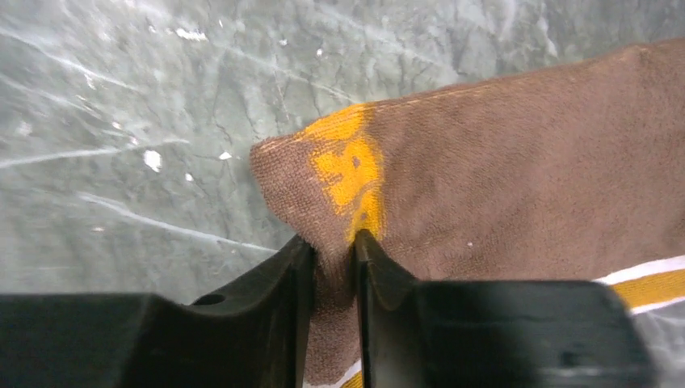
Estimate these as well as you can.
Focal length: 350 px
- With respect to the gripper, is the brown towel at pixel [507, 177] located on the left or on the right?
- right
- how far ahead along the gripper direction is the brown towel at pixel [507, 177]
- Around 0.7 in to go.
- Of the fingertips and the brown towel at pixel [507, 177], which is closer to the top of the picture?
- The brown towel at pixel [507, 177] is closer to the top edge than the fingertips.
